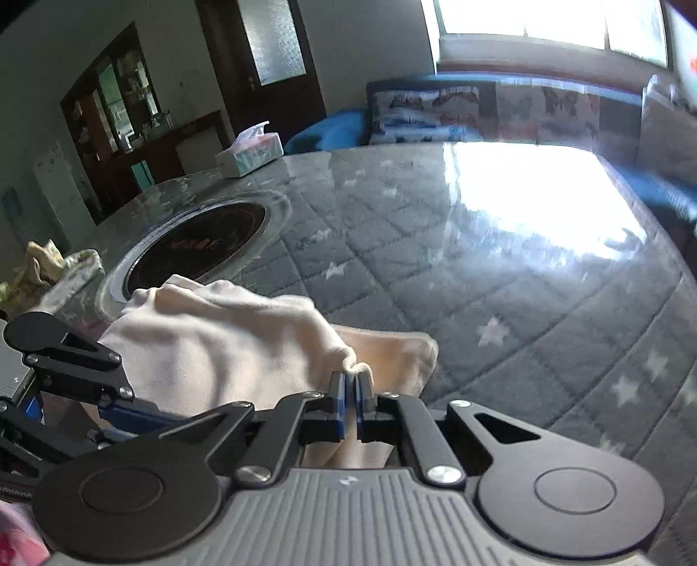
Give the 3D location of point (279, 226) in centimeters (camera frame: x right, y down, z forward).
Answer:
(-8.5, -9.3, 38.8)

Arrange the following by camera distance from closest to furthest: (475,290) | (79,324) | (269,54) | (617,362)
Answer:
(617,362), (475,290), (79,324), (269,54)

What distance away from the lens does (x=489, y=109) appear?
1403mm

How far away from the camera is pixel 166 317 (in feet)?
0.80

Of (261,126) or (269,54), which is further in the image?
(269,54)

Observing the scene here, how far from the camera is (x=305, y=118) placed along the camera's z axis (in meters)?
2.18

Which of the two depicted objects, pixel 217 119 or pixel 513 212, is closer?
pixel 513 212

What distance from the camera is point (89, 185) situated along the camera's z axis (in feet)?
10.58

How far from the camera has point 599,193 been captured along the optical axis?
31.4 centimetres

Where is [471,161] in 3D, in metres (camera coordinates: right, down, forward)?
(0.188, -0.213, 0.438)

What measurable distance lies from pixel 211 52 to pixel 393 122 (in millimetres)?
1677

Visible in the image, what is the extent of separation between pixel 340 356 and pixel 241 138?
1.938ft

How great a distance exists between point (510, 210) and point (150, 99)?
3736mm

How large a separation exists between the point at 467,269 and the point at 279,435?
0.23 m

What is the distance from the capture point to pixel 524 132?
1.36m

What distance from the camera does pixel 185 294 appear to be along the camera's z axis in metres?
0.25

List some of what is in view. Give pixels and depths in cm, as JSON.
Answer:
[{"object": "quilted table", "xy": [501, 305], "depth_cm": 21.8}, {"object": "counter", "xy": [545, 209], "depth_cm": 30.4}]

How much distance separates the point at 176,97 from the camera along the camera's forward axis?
216.4cm
